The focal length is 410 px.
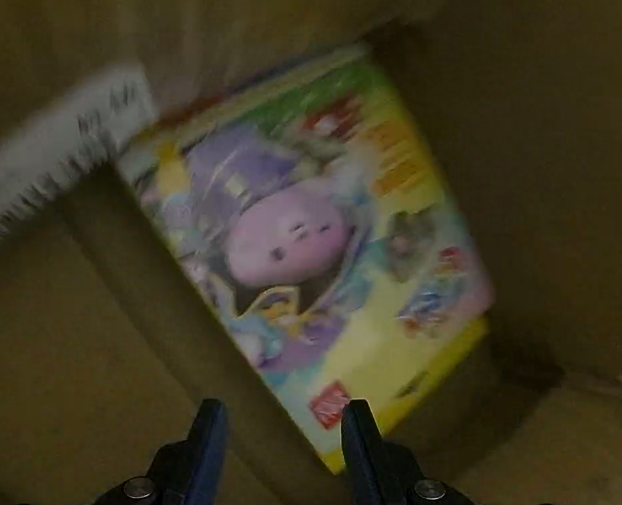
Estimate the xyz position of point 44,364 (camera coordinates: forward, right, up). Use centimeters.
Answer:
(16.1, -12.7, -4.9)

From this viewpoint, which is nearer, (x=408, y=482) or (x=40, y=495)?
(x=408, y=482)

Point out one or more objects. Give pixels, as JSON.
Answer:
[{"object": "cardboard box", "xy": [598, 143]}]

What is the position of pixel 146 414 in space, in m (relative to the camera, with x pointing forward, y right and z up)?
(0.175, -0.079, -0.076)

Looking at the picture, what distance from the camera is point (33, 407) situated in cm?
15.6

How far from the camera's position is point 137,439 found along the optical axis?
172mm

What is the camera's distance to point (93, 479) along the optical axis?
160 mm

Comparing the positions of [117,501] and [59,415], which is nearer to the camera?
[117,501]

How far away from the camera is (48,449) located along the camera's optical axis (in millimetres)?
155

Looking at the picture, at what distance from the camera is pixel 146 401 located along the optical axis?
177 millimetres

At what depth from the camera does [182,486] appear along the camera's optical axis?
0.073 meters

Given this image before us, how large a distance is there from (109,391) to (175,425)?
3.6cm

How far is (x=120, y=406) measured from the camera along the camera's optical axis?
0.172 m

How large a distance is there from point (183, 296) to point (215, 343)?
0.027 metres

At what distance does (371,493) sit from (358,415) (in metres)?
0.027

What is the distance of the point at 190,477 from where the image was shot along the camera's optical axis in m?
0.075

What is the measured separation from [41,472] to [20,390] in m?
0.044
